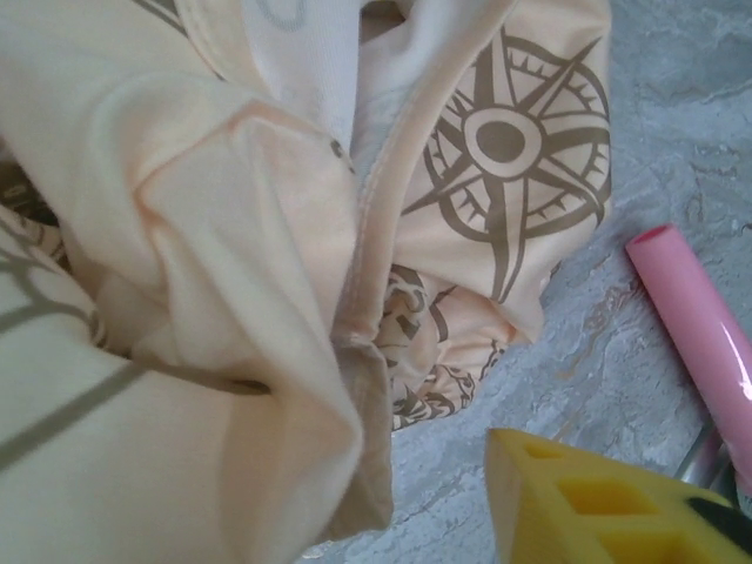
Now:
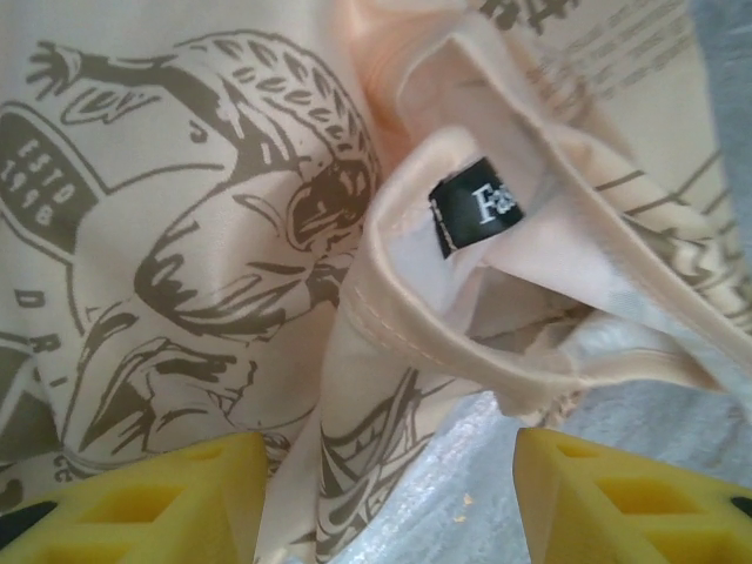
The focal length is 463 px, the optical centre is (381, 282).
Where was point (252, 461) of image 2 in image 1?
on the gripper
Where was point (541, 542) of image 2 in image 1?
on the gripper
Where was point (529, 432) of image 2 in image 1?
on the gripper
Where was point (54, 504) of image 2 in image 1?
on the gripper
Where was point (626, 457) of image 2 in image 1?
on the gripper
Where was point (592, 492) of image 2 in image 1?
on the gripper
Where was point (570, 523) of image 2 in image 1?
on the gripper
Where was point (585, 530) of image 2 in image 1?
on the gripper
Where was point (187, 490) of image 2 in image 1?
on the gripper
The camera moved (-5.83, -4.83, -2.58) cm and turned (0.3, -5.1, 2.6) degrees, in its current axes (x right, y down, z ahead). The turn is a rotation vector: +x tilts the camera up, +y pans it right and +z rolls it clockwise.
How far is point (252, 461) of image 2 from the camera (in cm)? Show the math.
Match in image 1: it moves with the camera, so can't triangulate
Depth ~ 8.6 cm
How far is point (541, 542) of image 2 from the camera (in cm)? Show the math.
Match in image 1: it moves with the camera, so can't triangulate
Depth ~ 8.0 cm
